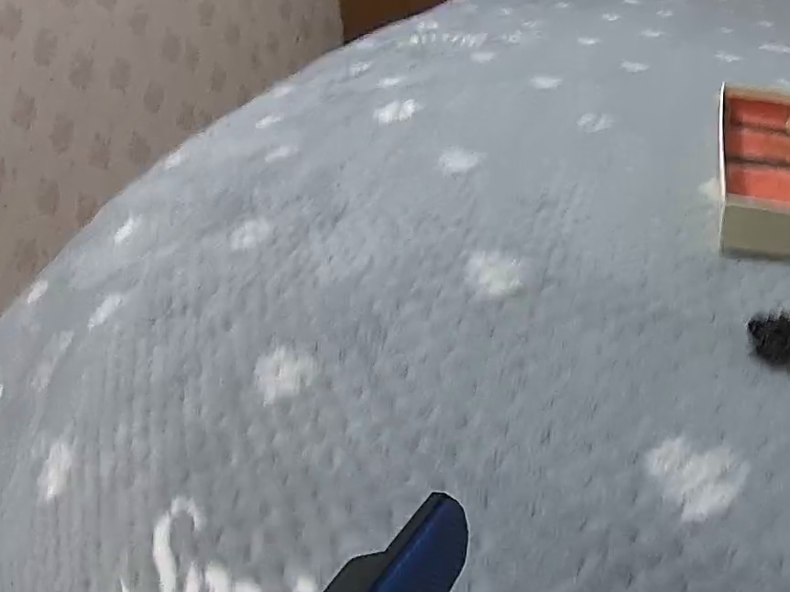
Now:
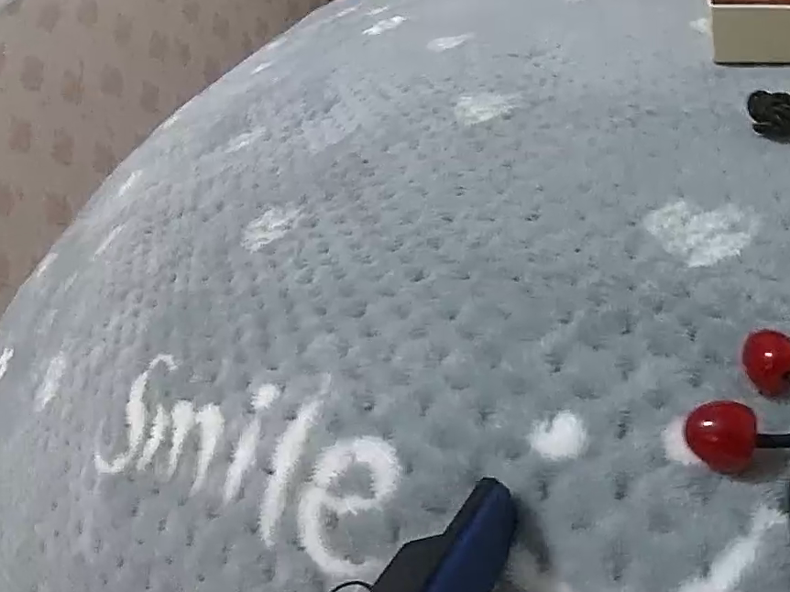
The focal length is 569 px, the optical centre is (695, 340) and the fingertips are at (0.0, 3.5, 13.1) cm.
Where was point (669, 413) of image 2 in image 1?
out of view
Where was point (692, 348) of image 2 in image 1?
out of view
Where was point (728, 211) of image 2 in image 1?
[720, 454]
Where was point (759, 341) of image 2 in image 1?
out of view
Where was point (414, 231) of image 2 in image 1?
[432, 429]
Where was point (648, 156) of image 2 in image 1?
[651, 376]
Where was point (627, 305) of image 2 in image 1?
[629, 558]
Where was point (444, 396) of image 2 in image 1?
out of view
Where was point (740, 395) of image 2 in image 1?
out of view
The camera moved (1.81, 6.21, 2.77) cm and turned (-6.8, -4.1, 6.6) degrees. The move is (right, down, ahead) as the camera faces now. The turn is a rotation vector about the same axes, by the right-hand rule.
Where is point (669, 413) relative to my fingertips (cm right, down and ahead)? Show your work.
Match in image 1: out of view, so can't triangulate
Estimated depth ≈ 13.5 cm
Right of the camera = (x - centre x) × depth / focal length = (669 - 695) × 13.5 / 569 = -0.6 cm
Down from the camera = (y - centre y) × depth / focal length = (413 - 340) × 13.5 / 569 = 1.7 cm
Offset = (right, down, depth) - fingertips = (-0.6, 1.7, 13.5) - (0.0, 3.5, 13.1) = (-0.6, -1.8, 0.4) cm
Would closing now pinch that exact spot? maybe
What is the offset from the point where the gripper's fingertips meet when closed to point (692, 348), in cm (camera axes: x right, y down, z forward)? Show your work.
Match in image 1: out of view, so can't triangulate
Estimated depth ≈ 15.1 cm
Right of the camera = (x - centre x) × depth / focal length = (692 - 695) × 15.1 / 569 = -0.1 cm
Down from the camera = (y - centre y) × depth / focal length = (348 - 340) × 15.1 / 569 = 0.2 cm
Offset = (right, down, depth) - fingertips = (-0.1, 0.2, 15.1) - (0.0, 3.5, 13.1) = (-0.1, -3.3, 2.0) cm
Would closing now pinch that exact spot? no
